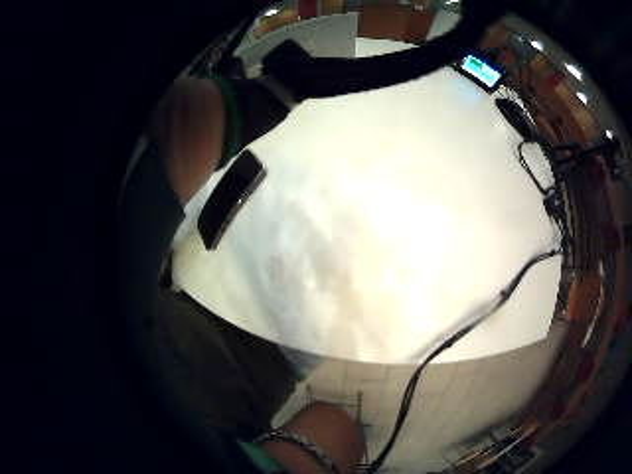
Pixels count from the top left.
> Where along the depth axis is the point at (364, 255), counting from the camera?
17.1 cm
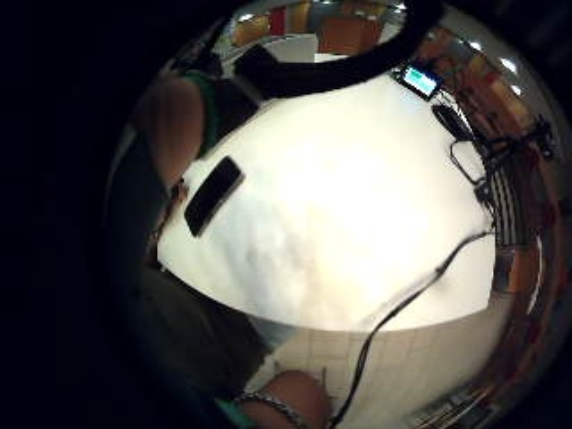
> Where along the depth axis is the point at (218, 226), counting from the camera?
19.6 cm
